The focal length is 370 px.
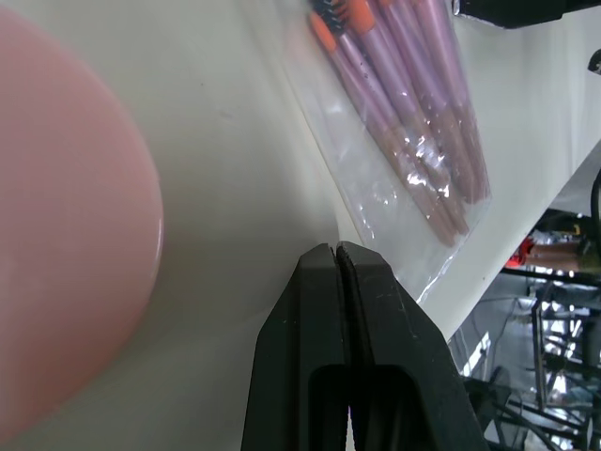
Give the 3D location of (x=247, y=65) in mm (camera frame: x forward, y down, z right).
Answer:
(81, -34, -12)

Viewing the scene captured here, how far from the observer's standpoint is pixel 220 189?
0.251 ft

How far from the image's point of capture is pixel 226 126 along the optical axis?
78 millimetres

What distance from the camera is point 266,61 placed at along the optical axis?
0.08 m

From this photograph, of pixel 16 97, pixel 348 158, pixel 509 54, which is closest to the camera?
pixel 16 97

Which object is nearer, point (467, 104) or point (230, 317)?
point (230, 317)

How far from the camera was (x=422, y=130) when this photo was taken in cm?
12.6

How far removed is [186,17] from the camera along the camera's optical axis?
2.79 inches

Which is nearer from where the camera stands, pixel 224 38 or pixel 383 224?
pixel 224 38

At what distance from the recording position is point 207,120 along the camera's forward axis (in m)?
0.07

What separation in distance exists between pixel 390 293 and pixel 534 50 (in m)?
0.22

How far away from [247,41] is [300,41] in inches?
0.61

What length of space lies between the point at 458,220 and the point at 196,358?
115mm

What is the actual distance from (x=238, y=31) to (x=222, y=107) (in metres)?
0.02

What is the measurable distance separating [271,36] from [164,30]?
0.03m

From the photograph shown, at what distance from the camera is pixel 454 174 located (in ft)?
0.47

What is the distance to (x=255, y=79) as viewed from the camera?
82mm

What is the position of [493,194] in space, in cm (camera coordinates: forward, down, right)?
(17.4, -1.2, 8.9)

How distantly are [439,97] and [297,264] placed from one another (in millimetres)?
86

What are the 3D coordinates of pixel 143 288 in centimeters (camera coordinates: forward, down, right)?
(6.3, 1.2, -2.8)

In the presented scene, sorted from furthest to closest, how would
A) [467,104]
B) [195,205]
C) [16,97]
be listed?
[467,104], [195,205], [16,97]

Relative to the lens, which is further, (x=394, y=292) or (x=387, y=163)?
(x=387, y=163)

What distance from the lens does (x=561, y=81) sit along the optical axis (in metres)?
0.27
